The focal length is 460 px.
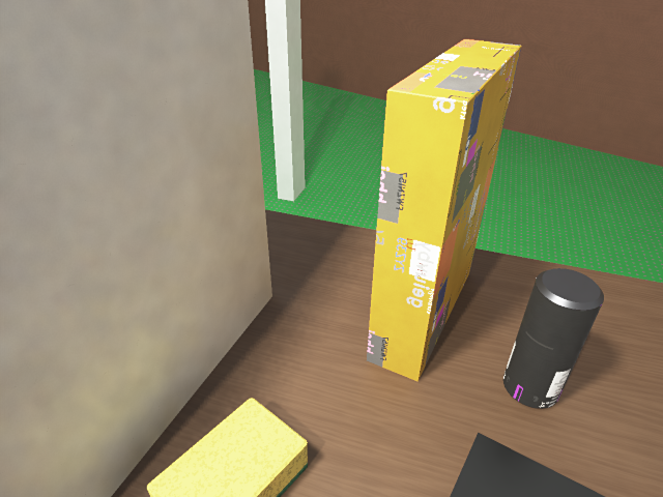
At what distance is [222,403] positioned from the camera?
44.7 cm

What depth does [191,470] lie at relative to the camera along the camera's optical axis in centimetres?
35.4

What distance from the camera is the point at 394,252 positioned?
40.0 cm

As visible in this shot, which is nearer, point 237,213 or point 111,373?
point 111,373

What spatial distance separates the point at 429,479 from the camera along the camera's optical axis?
1.269 feet

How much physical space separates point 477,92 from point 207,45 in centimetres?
20.4

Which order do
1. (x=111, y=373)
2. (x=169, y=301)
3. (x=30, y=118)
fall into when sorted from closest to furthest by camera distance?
(x=30, y=118) → (x=111, y=373) → (x=169, y=301)

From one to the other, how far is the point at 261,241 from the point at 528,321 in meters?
0.28

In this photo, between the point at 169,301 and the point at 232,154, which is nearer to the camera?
the point at 169,301

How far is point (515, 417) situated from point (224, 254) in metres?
0.32

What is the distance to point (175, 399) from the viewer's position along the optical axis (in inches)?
16.82

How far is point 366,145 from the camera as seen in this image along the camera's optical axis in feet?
9.55

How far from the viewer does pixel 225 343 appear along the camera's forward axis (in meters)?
0.49

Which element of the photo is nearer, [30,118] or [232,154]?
[30,118]

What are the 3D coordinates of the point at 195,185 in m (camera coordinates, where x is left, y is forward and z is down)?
(0.112, 0.381, -0.051)

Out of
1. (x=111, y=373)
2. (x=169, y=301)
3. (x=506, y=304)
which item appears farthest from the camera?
(x=506, y=304)

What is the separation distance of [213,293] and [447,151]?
9.96 inches

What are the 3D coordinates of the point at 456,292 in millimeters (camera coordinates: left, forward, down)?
(-147, 546, 52)

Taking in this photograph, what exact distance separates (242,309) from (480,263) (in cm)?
32.9

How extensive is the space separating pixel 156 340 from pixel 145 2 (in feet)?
0.81

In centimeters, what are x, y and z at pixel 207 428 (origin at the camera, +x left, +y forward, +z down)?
(11.3, 42.4, 16.4)

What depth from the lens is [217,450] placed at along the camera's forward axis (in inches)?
14.44

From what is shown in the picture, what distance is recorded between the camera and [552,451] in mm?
409
